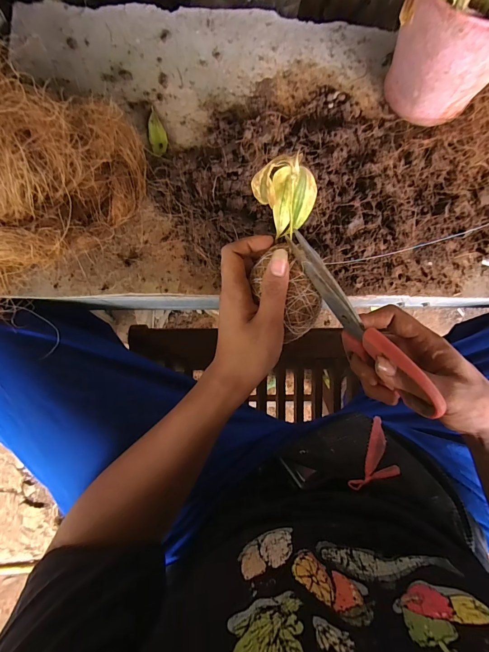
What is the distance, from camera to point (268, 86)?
447 millimetres

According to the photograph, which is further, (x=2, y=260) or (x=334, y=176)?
(x=334, y=176)

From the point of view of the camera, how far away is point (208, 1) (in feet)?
2.241

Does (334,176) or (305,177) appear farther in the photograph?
(334,176)

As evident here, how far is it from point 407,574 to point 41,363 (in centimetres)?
40.1

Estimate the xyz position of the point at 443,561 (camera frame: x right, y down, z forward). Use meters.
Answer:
(0.154, 0.183, 0.260)

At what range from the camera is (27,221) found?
0.304 m

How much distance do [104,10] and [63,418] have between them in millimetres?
531

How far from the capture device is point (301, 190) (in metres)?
0.275

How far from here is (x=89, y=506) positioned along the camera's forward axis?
320mm

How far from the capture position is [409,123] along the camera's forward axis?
44.6 cm

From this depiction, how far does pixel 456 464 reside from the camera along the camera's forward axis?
1.328 feet

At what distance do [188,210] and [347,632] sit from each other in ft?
1.351

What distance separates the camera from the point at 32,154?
289 mm

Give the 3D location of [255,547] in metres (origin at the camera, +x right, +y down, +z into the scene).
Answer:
(0.008, 0.171, 0.258)

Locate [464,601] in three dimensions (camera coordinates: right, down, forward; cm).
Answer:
(14.6, 18.3, 22.3)

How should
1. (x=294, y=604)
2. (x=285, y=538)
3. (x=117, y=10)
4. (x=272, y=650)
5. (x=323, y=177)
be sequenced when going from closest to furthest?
1. (x=272, y=650)
2. (x=294, y=604)
3. (x=285, y=538)
4. (x=323, y=177)
5. (x=117, y=10)

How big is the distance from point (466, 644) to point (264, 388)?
15.23 inches

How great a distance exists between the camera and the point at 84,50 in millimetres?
438

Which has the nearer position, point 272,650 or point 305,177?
point 272,650

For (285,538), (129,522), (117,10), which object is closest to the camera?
(285,538)

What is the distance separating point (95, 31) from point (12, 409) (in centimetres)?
49.0

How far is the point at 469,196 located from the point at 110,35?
515mm
